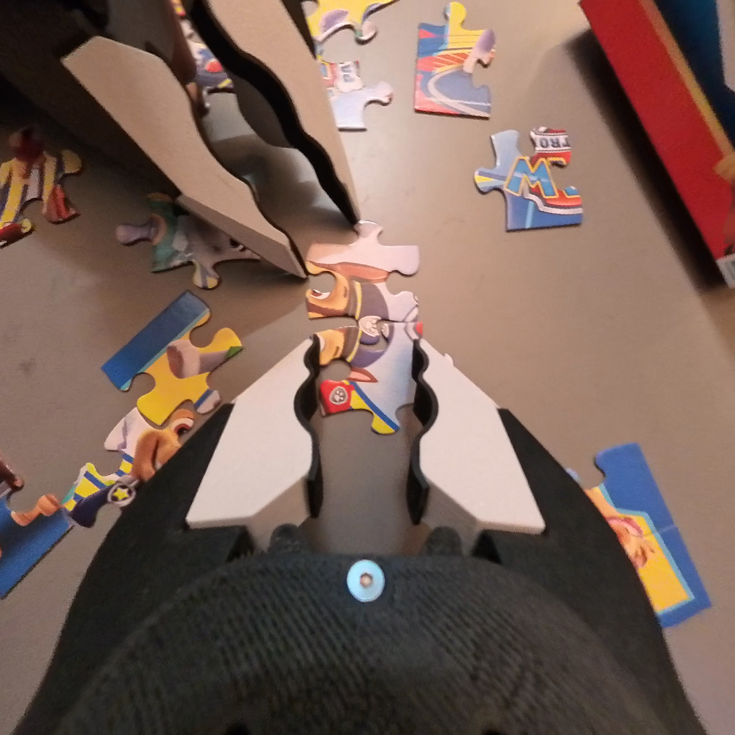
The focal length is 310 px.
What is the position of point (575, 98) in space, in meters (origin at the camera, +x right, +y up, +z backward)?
(0.123, 0.159, -0.182)

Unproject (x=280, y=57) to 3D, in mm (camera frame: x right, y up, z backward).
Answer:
(-33, 117, -117)

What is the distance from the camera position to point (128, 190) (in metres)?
0.170

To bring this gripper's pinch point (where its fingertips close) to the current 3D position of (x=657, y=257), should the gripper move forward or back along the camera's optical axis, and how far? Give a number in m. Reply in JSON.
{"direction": "forward", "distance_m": 0.022}

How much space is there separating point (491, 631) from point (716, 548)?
0.206 meters

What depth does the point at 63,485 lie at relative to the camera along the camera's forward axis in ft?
0.508

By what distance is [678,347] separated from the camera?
6.67 inches

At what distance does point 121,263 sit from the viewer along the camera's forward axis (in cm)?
16.7

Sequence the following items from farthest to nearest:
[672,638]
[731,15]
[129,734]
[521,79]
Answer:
[521,79] → [672,638] → [731,15] → [129,734]

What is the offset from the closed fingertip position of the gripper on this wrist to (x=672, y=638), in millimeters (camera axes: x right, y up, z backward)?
(153, -150, -2)

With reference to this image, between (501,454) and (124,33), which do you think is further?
(124,33)

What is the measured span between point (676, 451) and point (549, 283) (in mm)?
111

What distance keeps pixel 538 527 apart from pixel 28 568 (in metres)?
0.228

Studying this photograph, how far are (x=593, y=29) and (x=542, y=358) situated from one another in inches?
7.31

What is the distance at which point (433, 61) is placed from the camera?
18.2 cm

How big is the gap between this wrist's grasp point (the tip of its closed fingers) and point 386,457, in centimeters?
6.2

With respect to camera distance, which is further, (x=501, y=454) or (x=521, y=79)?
(x=521, y=79)

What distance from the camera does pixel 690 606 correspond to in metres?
0.156

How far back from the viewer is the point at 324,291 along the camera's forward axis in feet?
0.551

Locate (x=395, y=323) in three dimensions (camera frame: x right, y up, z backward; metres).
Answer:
(0.015, 0.024, -0.167)

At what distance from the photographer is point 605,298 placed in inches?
6.76

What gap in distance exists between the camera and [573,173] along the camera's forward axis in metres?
0.178

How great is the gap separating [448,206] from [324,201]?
0.070 m

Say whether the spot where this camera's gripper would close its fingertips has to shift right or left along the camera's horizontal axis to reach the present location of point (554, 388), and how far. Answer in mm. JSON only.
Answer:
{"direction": "right", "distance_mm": 101}

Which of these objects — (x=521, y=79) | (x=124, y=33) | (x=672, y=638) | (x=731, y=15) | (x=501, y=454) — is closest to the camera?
(x=501, y=454)

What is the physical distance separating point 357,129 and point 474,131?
6.8 cm

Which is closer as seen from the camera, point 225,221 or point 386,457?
point 225,221
